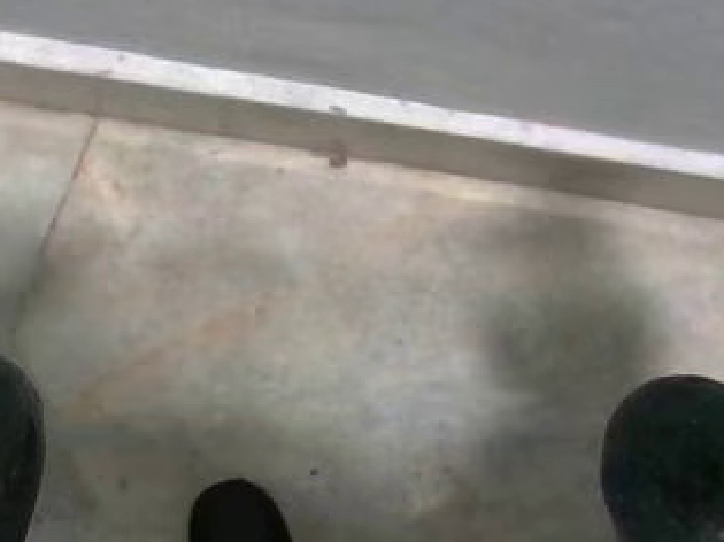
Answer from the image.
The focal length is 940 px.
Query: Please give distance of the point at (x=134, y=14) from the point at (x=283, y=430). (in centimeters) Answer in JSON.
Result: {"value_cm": 29.4}
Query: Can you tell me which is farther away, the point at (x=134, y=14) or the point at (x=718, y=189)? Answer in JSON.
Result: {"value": "point at (x=718, y=189)"}
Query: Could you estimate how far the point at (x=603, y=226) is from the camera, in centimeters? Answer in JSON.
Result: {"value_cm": 68.5}
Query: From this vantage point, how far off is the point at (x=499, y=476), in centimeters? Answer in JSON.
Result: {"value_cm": 65.4}
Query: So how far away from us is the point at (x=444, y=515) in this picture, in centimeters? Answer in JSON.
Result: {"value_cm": 64.6}
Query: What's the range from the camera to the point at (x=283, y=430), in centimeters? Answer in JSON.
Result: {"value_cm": 63.7}
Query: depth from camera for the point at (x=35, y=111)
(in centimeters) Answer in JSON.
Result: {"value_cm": 63.7}
